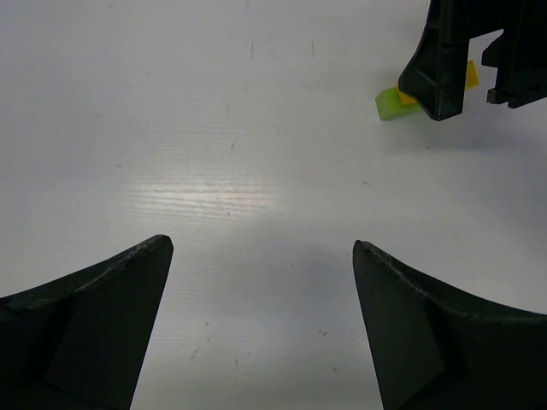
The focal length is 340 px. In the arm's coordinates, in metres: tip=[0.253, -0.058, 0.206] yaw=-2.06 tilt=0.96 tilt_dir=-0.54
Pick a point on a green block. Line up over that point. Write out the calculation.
Green block: pixel (390, 107)
Going straight down, the gripper lands at: (255, 239)
Gap right in the image: about 0.133 m
Gap up in the image: about 0.132 m
Image right, in the arm's axes = (cos(yaw), sin(yaw)) = (cos(-2.06), sin(-2.06)) = (-0.470, -0.883)
Image up, in the arm's axes = (-sin(yaw), cos(yaw)) = (0.883, -0.470)
Move = gap right * image right + gap up * image up = 0.133 * (-0.470, -0.883) + 0.132 * (0.883, -0.470) = (0.054, -0.179) m
Goal = tip + move = (0.253, -0.058) + (0.054, -0.179) = (0.307, -0.237) m
Length of the move = sqrt(0.054^2 + (-0.179)^2) = 0.187 m
Lined up before the move (within 0.02 m)? 0.187 >= 0.02, so no
